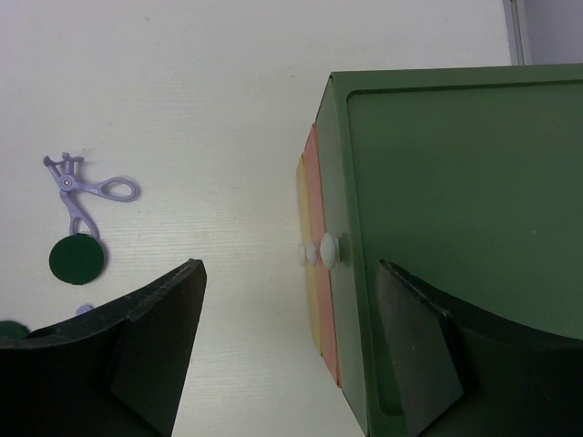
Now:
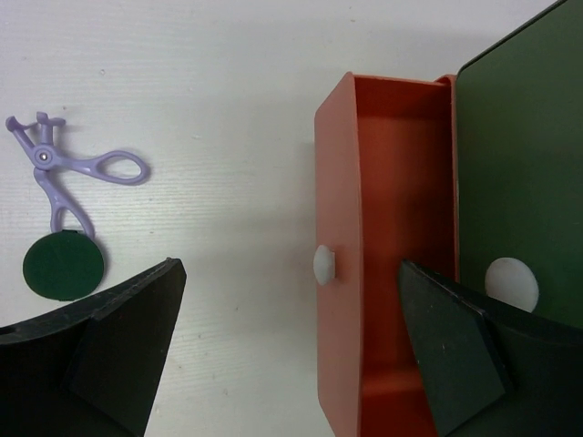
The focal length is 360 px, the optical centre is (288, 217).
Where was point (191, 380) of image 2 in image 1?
hidden
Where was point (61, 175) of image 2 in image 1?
[79, 195]
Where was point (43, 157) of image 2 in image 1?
[66, 182]
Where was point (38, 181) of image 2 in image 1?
[62, 199]
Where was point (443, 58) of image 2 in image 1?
hidden
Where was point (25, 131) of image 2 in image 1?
[56, 166]
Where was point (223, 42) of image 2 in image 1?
[194, 98]
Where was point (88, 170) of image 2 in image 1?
[96, 191]
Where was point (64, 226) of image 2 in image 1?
[78, 231]
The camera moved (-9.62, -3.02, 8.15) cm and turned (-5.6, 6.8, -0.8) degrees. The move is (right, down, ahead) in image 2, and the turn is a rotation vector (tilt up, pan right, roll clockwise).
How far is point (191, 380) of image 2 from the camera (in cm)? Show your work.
In image 1: hidden, so can't triangulate
Estimated depth ≈ 28.2 cm
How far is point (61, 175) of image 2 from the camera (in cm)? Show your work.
In image 1: (79, 195)
Lens distortion: small
Corrected for the turn = (79, 195) rotated by (5.6, -6.8, 0.8) degrees = (15, 152)
Disparity in x = 15 - 61 = -46 px
Pixels from centre = 15 - 288 = -273 px
Depth = (focal length * move right - pixels from centre * move ahead) / disparity = (360 * (-9.62) - (-273) * 8.15) / (-46) = (-3463.2 - (-2224.95)) / (-46) = -1238.25 / (-46) = 26.9 cm
